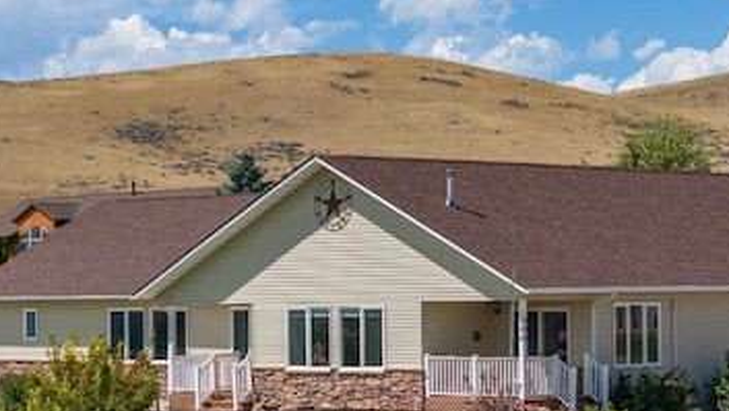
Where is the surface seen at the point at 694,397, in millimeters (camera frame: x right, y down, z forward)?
(7325, 4258, 42965)

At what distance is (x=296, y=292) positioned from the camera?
44940 millimetres

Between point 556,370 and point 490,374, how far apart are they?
1.44 metres

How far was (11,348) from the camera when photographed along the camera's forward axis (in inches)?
2138

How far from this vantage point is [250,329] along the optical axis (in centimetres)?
4591

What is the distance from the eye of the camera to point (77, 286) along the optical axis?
52399 mm

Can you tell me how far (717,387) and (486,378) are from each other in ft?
16.4

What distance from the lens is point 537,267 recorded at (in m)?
41.3

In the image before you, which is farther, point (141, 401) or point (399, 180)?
point (399, 180)

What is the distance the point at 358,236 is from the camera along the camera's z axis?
4387 cm

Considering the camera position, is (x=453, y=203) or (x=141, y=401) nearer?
(x=141, y=401)

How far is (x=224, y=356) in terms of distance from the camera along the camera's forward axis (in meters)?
46.3

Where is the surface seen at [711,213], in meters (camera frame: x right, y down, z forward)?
(8.68, 0.20, 48.60)

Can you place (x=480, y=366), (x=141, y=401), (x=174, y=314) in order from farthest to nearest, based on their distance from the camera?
(x=174, y=314), (x=480, y=366), (x=141, y=401)

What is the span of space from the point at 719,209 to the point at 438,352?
1018 centimetres

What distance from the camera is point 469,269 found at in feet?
137

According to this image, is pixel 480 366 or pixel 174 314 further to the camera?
pixel 174 314

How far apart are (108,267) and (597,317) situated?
16.2m

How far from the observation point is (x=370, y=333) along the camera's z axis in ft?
142

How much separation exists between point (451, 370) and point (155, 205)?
18.5m

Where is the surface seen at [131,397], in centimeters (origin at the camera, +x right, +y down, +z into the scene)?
(-407, 336, 3436)

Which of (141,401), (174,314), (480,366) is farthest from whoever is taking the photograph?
(174,314)

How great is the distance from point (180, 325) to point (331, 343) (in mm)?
6187
